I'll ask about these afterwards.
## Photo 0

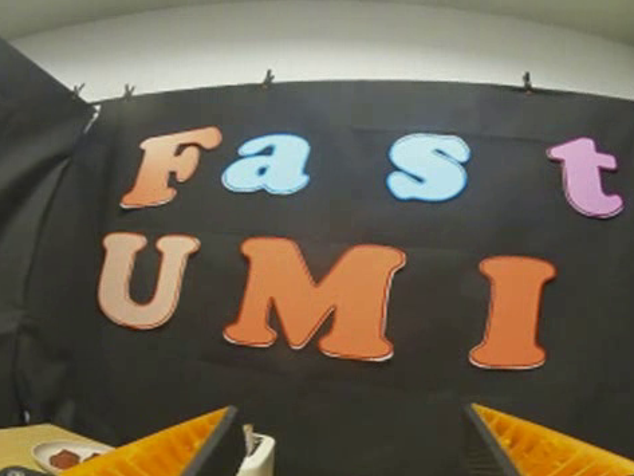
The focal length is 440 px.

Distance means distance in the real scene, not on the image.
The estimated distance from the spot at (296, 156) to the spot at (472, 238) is 47 cm.
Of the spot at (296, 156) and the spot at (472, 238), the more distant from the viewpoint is the spot at (296, 156).
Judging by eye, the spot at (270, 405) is 87 cm from the camera.
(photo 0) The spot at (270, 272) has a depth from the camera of 96 cm.
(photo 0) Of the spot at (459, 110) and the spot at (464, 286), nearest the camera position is the spot at (464, 286).
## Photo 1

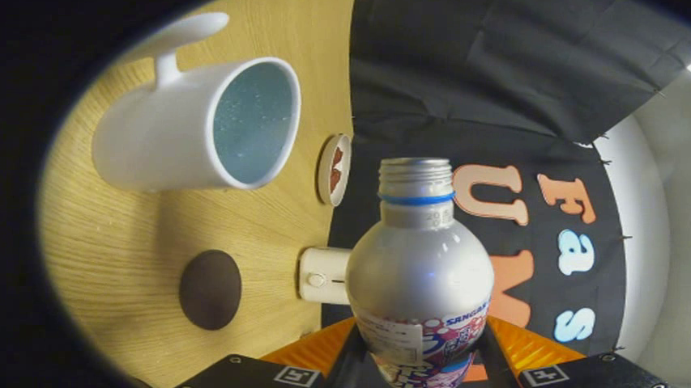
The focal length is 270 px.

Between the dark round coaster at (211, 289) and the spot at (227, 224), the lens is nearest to the dark round coaster at (211, 289).
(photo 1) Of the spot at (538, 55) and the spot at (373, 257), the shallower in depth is the spot at (373, 257).
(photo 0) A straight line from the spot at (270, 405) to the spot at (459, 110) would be 91 cm long.
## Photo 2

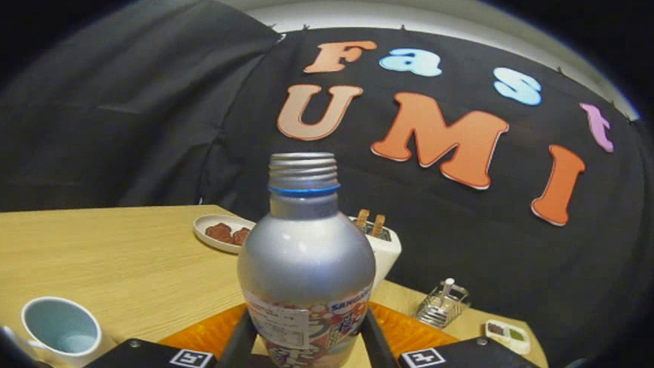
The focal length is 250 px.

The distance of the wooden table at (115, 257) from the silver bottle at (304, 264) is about 38 cm.
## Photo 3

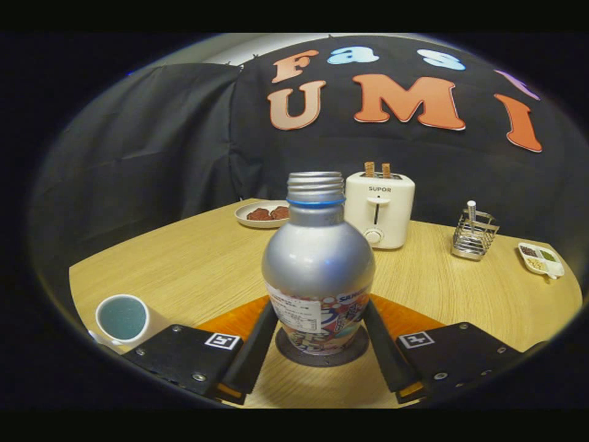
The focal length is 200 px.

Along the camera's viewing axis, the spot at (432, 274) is 27 cm out.
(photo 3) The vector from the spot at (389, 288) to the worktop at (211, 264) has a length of 31 cm.
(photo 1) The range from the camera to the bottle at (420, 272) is 8 cm.
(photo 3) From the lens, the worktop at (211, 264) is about 34 cm away.
